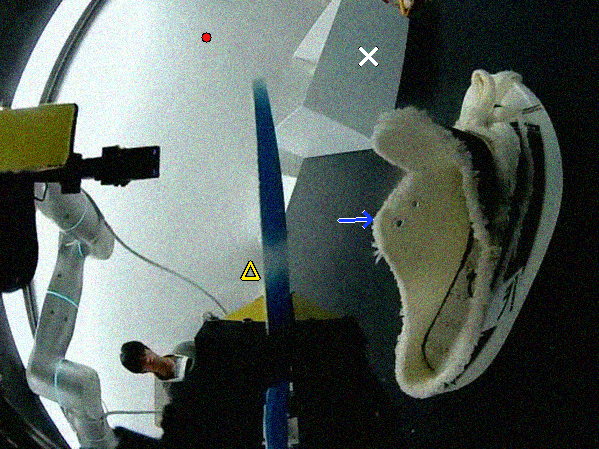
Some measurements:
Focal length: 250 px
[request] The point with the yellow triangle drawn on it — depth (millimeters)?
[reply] 1646
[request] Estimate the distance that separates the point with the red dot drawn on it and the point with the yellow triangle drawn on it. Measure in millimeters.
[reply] 1630
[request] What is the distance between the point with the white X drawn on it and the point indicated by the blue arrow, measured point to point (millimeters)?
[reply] 250
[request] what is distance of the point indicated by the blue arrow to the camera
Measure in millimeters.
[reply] 335
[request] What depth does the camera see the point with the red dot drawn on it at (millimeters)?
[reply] 1176
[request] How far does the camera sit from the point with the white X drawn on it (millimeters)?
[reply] 302
